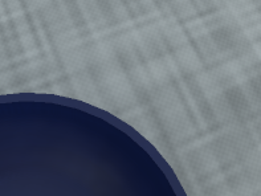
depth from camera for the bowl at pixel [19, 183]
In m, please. Maybe 0.132 meters.
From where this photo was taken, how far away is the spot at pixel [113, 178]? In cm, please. Looks like 13.0 centimeters.
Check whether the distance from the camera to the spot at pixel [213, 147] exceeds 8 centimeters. yes
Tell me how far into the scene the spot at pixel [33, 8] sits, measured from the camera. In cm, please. 16.1 centimeters from the camera.
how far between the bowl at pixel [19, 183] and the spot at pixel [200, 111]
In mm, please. ~76 millimeters
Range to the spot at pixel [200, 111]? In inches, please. That's 6.0 inches.
